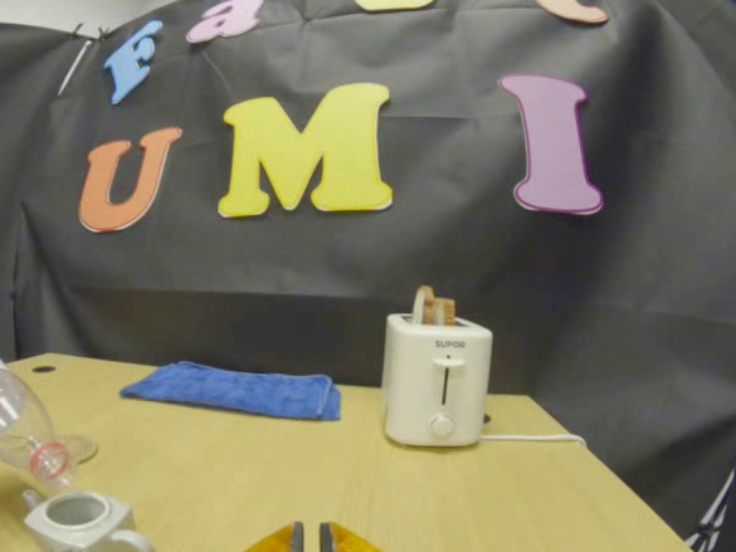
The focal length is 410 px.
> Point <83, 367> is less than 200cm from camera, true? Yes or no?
yes
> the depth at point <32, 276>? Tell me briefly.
87.7cm from the camera.
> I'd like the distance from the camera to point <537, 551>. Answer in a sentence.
Point <537, 551> sits about 21.9cm away.
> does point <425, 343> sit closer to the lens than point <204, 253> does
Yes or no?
yes
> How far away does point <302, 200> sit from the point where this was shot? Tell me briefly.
74.9cm or so.
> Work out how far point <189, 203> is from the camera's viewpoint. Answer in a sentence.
I'd say 80.3cm.
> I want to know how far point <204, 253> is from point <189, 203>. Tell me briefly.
roughly 14.4cm
